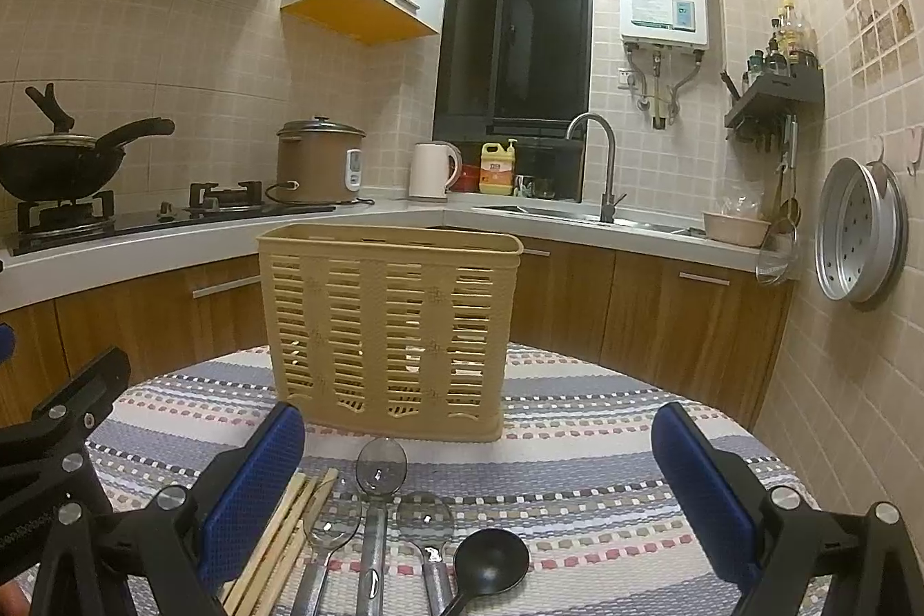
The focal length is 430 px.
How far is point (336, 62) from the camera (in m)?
1.405
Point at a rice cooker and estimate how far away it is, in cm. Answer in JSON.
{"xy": [317, 150], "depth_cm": 107.5}
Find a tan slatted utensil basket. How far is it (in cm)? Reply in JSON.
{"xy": [390, 325], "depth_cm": 27.8}
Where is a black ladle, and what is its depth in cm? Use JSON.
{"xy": [493, 558], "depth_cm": 18.7}
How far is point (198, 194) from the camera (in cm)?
78.0
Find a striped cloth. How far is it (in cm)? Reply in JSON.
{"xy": [620, 605], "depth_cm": 16.8}
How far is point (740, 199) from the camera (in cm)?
112.9
